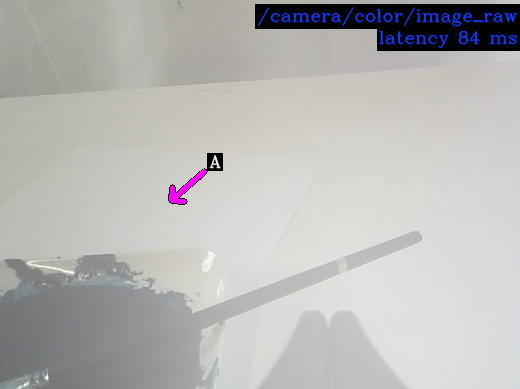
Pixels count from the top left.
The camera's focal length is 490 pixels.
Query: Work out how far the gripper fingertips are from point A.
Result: 0.384 m
